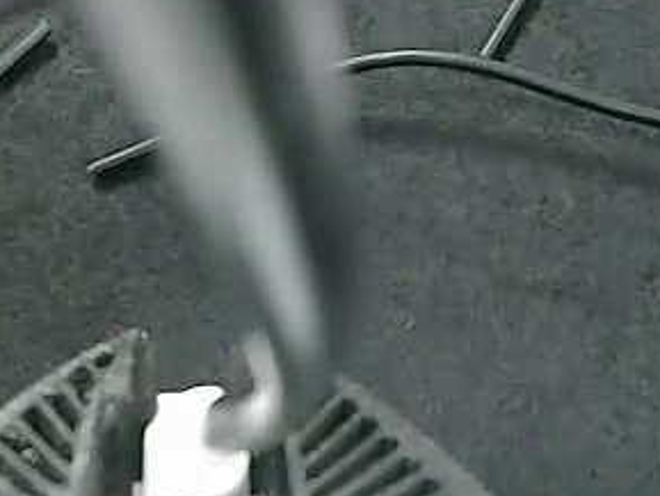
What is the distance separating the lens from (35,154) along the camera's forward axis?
0.709ft

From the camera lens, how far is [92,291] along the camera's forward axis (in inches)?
8.10

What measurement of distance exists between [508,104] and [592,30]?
0.085 feet

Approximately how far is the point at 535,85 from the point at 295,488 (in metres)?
0.14

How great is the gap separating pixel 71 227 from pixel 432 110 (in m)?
0.08

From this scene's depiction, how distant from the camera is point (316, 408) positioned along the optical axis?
106mm

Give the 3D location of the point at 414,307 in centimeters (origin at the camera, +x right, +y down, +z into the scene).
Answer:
(1.6, 1.1, 20.5)

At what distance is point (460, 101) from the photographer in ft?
0.72

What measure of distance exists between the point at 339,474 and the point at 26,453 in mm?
30

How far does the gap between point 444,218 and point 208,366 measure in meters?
0.06

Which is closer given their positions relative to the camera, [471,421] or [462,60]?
[471,421]

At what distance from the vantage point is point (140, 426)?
118mm

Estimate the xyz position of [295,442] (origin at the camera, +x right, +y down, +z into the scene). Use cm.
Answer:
(-0.4, 2.0, 10.7)

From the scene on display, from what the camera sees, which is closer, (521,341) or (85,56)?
(521,341)

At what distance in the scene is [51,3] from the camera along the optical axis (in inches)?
9.04

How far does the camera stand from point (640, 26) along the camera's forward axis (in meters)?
0.23

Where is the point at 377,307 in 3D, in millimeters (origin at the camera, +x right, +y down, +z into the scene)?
(9, 12, 205)

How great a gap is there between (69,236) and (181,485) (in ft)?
0.34

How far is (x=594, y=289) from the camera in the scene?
0.676ft

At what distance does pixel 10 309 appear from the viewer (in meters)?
0.20
